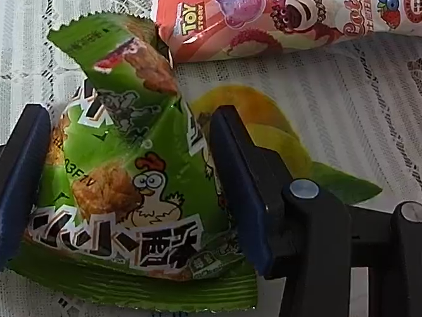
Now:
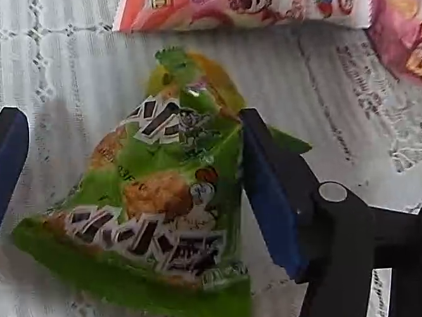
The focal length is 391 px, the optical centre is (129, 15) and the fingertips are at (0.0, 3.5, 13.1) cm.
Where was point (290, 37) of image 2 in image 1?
[353, 58]
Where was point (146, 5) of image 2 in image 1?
[176, 32]
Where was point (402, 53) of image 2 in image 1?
out of view
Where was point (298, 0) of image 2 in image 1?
[358, 10]
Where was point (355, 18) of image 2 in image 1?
out of view
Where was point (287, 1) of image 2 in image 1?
[344, 13]
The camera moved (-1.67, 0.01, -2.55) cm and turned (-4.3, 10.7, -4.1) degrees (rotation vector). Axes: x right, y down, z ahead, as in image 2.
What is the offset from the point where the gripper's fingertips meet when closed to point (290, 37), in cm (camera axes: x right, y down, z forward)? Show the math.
Match in image 1: (353, 58)
Lens distortion: too large to triangulate
Estimated depth: about 18.1 cm
Right of the camera: about 7.9 cm
Down from the camera: about 1.1 cm
From the fingertips = (right, down, depth) - fingertips = (7.9, 1.1, 18.1) - (0.0, 3.5, 13.1) = (7.9, -2.4, 5.0) cm
Between the fingers? no
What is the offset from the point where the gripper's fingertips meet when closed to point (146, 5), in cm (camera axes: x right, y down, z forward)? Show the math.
Match in image 1: (176, 32)
Lens distortion: small
Without the rotation = (176, 32) rotated by (4.3, -10.7, 4.1) degrees = (102, 3)
Shift in x = 102 - 146 = -44 px
Pixels from centre = 102 - 129 = -27 px
Depth = (focal length * move right - pixels from centre * move ahead) / shift = (391 * (-1.67) - (-27) * (-2.55)) / (-44) = (-652.97 - 68.85) / (-44) = -721.82 / (-44) = 16.4 cm
Right of the camera = (x - centre x) * depth / focal length = (146 - 129) * 16.4 / 391 = 0.7 cm
Down from the camera = (y - centre y) * depth / focal length = (5 - 15) * 16.4 / 391 = -0.4 cm
From the fingertips = (right, down, depth) - fingertips = (0.7, -0.4, 16.4) - (0.0, 3.5, 13.1) = (0.7, -3.9, 3.3) cm
Between the fingers? no
